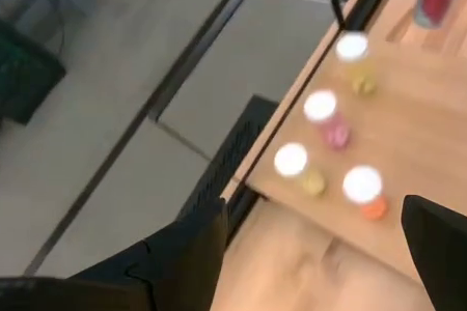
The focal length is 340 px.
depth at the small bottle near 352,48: 0.277 meters
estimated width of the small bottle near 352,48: 0.021 meters
